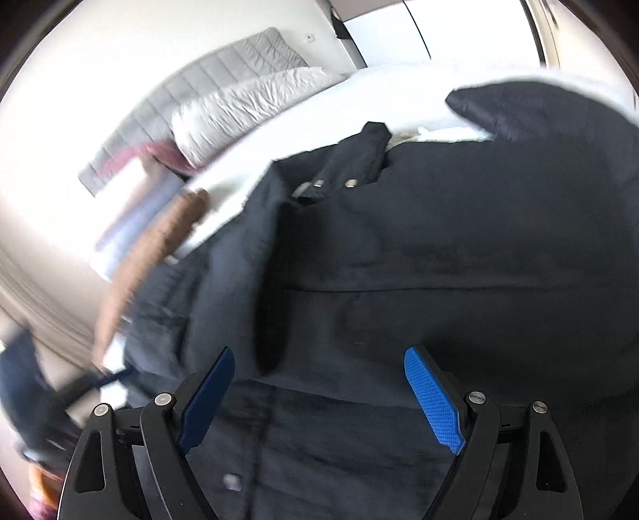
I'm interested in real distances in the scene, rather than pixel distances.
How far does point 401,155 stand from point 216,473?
0.34m

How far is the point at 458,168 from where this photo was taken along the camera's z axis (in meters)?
0.17

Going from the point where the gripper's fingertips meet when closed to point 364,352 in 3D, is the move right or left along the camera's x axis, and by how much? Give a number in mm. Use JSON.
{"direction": "right", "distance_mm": 24}

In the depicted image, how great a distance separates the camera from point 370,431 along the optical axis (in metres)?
0.12

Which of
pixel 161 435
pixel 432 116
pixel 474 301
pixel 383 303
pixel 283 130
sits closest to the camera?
pixel 161 435

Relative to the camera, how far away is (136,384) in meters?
0.24

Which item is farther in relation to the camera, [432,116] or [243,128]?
[243,128]

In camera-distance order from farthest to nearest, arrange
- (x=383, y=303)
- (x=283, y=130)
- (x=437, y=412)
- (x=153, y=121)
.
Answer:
(x=153, y=121), (x=283, y=130), (x=383, y=303), (x=437, y=412)

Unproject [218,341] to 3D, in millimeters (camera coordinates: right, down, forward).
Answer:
(-80, 50, 179)

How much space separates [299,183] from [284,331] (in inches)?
8.69

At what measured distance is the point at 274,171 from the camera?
0.34 meters

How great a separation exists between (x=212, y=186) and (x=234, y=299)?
62.9 cm

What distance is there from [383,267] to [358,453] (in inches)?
4.64

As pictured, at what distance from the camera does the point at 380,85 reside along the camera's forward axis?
1.974 feet

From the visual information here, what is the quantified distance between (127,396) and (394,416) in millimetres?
351

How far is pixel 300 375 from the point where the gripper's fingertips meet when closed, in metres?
0.04

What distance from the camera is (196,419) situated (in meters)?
0.07

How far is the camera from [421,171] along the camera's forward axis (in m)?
0.19

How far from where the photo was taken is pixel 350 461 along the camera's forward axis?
109 millimetres

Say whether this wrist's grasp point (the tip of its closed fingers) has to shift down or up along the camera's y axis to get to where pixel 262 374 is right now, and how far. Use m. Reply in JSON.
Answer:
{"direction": "down", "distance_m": 0.030}

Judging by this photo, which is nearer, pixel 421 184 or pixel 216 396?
pixel 216 396

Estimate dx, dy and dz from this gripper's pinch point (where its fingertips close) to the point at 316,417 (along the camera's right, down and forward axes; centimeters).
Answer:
(-0.4, 5.0, 0.6)

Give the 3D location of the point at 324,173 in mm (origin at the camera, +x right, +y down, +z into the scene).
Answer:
(5, -125, 278)

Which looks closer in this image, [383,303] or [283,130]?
[383,303]

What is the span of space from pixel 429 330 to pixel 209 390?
0.372 ft

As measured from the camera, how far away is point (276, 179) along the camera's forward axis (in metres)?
0.31

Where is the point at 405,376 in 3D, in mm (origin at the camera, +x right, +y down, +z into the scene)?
(45, 52, 117)
